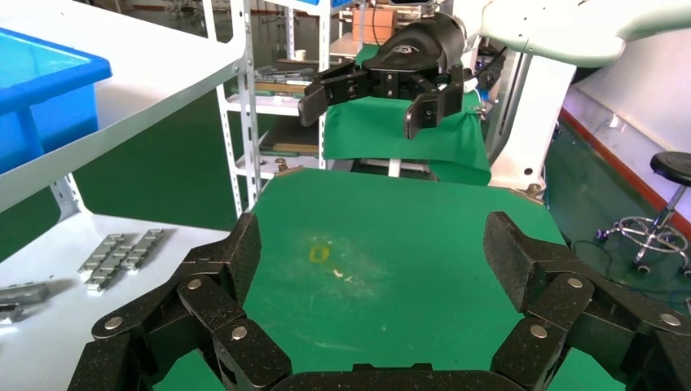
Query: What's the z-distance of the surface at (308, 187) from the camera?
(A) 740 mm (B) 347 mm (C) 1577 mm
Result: A
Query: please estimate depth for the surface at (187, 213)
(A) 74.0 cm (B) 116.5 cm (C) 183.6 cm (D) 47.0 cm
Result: C
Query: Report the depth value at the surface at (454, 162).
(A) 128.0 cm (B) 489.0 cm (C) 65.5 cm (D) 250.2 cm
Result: A
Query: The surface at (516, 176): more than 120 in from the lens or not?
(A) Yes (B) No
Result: B
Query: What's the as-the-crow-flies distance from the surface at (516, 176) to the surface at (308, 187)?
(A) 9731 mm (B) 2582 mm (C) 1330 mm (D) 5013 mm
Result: C
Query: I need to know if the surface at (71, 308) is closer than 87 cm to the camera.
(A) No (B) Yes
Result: B
